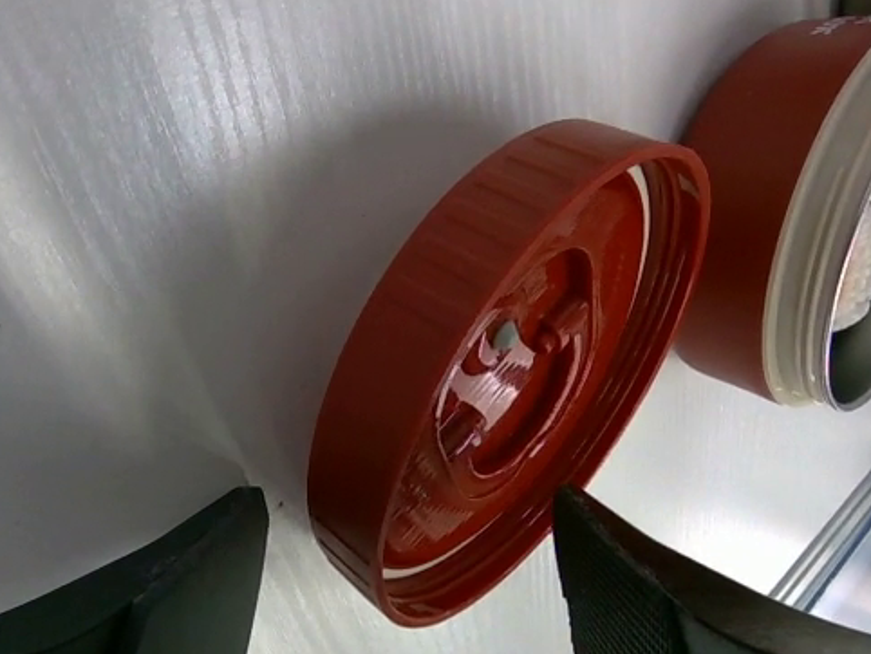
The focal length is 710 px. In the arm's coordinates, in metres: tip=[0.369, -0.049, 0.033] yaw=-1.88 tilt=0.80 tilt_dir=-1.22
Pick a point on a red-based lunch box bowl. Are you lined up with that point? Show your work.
Red-based lunch box bowl: pixel (796, 132)
Where the gripper would land if it went straight down: (402, 503)
Offset right in the image ~ 0.118 m
Offset up in the image ~ 0.070 m
Image right, in the arm's axes = (cos(yaw), sin(yaw)) = (cos(-1.88), sin(-1.88)) = (-0.304, -0.953)
Image up, in the arm's axes = (-sin(yaw), cos(yaw)) = (0.953, -0.304)
Move = offset right * image right + offset up * image up = 0.118 * (-0.304, -0.953) + 0.070 * (0.953, -0.304) = (0.031, -0.134) m
Target = tip + move = (0.369, -0.049) + (0.031, -0.134) = (0.400, -0.183) m
Length of the move = sqrt(0.031**2 + (-0.134)**2) = 0.138 m
Lined up (within 0.02 m)? 0.138 >= 0.02, so no
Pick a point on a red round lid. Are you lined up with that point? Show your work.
Red round lid: pixel (510, 338)
Where the gripper would land if it went straight down: (402, 503)
Offset right in the image ~ 0.024 m
Offset up in the image ~ 0.033 m
Image right, in the arm's axes = (cos(yaw), sin(yaw)) = (cos(-1.88), sin(-1.88)) = (-0.304, -0.953)
Image up, in the arm's axes = (-sin(yaw), cos(yaw)) = (0.953, -0.304)
Move = offset right * image right + offset up * image up = 0.024 * (-0.304, -0.953) + 0.033 * (0.953, -0.304) = (0.024, -0.033) m
Target = tip + move = (0.369, -0.049) + (0.024, -0.033) = (0.393, -0.082) m
Length of the move = sqrt(0.024**2 + (-0.033)**2) = 0.041 m
Lined up (within 0.02 m)? 0.041 >= 0.02, so no
